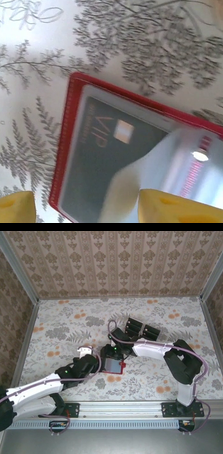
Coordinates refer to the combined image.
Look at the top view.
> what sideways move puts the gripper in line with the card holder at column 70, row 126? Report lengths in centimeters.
left by 0.9 centimetres
